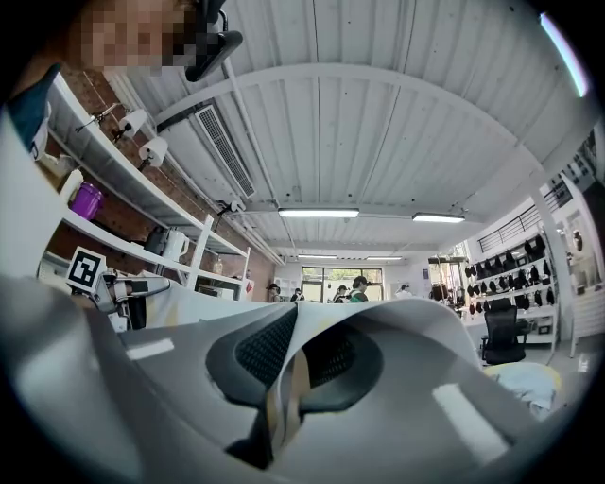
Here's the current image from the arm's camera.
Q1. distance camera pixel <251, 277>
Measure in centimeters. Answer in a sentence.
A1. Pixel <251, 277> lies at roughly 374.1 cm from the camera.

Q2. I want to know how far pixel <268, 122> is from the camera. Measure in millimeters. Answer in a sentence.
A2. The estimated depth of pixel <268, 122> from the camera is 1254 mm.

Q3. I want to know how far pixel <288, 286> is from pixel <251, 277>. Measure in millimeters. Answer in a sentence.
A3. The real-world distance between pixel <288, 286> and pixel <251, 277> is approximately 1841 mm.

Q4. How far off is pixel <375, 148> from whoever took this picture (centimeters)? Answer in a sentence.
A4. The distance between the lens and pixel <375, 148> is 141.1 cm.

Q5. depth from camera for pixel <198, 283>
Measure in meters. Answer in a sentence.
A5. Looking through the camera, pixel <198, 283> is about 1.842 m away.

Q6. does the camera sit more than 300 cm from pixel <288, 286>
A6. yes

